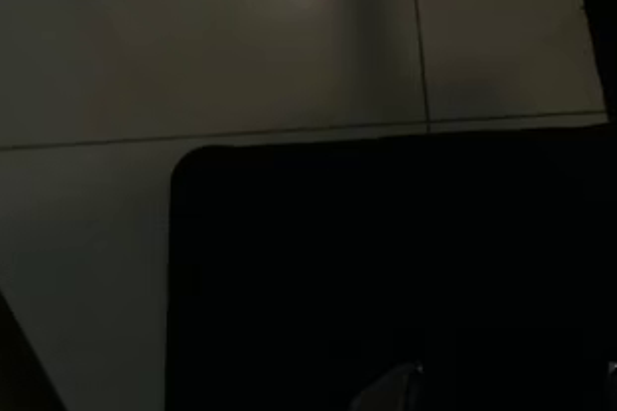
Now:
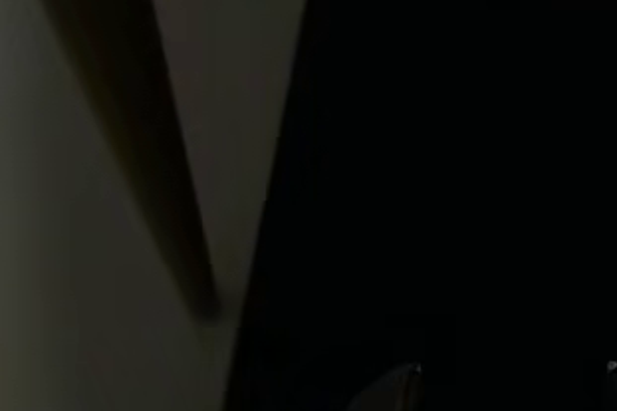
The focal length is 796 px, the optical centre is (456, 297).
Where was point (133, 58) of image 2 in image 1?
[5, 363]
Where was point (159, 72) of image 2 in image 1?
[33, 364]
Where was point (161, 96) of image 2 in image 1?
[39, 384]
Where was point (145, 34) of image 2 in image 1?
[13, 339]
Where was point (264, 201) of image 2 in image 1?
out of view
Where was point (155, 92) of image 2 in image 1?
[32, 382]
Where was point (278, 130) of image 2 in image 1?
[165, 357]
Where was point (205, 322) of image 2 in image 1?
out of view
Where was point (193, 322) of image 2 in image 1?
out of view
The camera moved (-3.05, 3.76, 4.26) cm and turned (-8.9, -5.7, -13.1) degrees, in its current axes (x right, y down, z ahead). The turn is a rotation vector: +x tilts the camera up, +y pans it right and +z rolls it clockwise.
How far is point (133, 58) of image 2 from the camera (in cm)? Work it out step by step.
Same point in image 1: (5, 363)
Lens distortion: small
With the camera's turn undone = (5, 363) rotated by (8.9, 5.7, 13.1) degrees = (111, 149)
Parallax in y = 149 - 58 = 91 px
Pixels from centre = 149 - 297 = -148 px
Depth = (focal length × move down - pixels from centre × move ahead) / parallax = (796 × 3.76 - (-148) × 4.26) / 91 = (2992.96 - (-630.48)) / 91 = 3623.44 / 91 = 39.8 cm
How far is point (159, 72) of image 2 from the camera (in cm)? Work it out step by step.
Same point in image 1: (33, 364)
Lens distortion: small
With the camera's turn undone = (33, 364) rotated by (8.9, 5.7, 13.1) degrees = (136, 156)
Parallax in y = 156 - 72 = 84 px
Pixels from centre = 156 - 297 = -141 px
Depth = (focal length × move down - pixels from centre × move ahead) / parallax = (796 × 3.76 - (-141) × 4.26) / 84 = (2992.96 - (-600.66)) / 84 = 3593.62 / 84 = 42.8 cm
